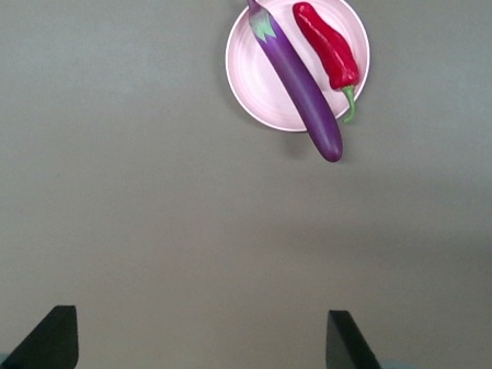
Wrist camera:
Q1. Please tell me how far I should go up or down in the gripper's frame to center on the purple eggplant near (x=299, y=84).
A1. 14.5 centimeters up.

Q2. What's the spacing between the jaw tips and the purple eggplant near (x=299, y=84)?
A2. 44.5 centimeters.

